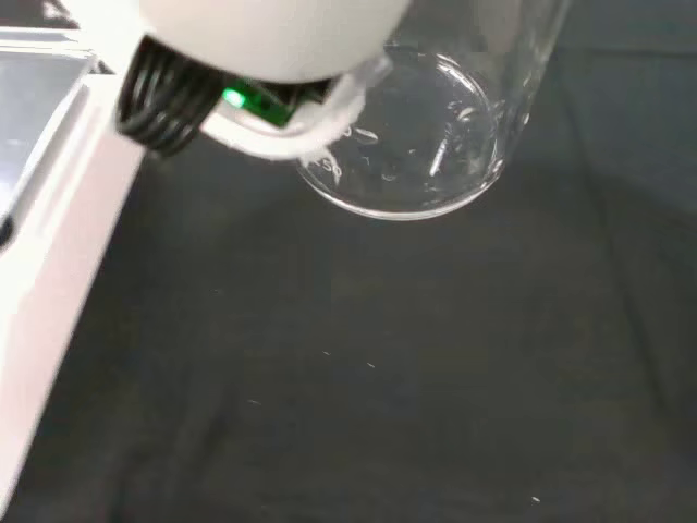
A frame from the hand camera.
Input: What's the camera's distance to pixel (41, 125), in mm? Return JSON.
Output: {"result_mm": 317}
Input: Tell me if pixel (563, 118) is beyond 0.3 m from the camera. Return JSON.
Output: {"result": true}
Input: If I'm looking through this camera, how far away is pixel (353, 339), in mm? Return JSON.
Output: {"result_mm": 325}
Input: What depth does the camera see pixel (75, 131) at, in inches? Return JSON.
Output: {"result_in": 12.9}
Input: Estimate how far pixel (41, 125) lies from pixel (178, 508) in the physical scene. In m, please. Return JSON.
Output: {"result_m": 0.187}
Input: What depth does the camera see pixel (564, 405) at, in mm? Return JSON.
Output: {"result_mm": 305}
